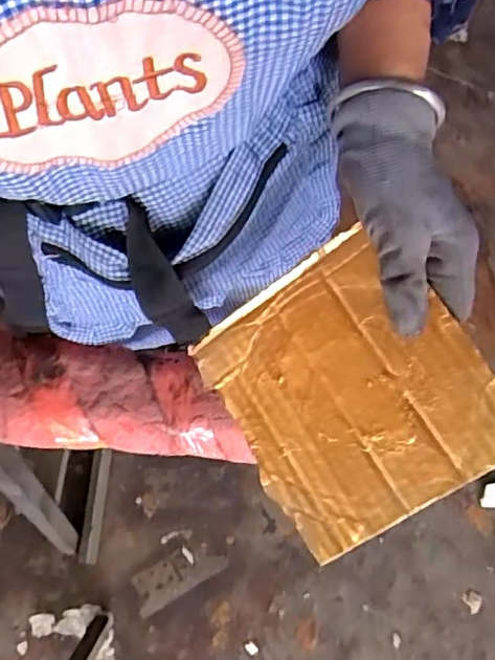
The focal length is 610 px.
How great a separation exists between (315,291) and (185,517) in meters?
0.979

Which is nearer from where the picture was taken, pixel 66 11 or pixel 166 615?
pixel 66 11

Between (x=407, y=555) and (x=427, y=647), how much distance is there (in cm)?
18.4

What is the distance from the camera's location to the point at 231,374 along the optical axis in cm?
40.1

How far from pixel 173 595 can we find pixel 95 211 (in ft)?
3.415

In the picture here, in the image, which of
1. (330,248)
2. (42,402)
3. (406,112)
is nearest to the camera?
(406,112)

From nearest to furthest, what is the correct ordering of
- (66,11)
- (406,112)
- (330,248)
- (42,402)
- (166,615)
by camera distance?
(66,11)
(406,112)
(330,248)
(42,402)
(166,615)

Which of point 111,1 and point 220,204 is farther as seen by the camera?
point 220,204

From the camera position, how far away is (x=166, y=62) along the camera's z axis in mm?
239

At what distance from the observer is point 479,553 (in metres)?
1.335

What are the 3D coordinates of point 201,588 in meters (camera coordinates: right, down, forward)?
(-0.094, 0.520, 1.235)

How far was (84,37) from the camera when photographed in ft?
0.696

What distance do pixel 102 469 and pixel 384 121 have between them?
106.1 cm

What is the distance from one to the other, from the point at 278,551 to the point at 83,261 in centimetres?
105.8

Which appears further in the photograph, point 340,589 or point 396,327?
point 340,589

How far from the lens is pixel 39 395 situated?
53.0 centimetres

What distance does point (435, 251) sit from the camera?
0.343 metres

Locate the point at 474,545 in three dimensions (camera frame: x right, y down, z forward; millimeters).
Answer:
(487, 461, 1335)

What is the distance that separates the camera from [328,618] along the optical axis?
4.190ft

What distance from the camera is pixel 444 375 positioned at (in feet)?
1.158

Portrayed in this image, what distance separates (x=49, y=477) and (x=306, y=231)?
66.2cm

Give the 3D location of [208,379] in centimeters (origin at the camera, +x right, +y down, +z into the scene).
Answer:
(-2.6, 3.3, 40.7)

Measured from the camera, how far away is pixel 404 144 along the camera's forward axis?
1.090 feet
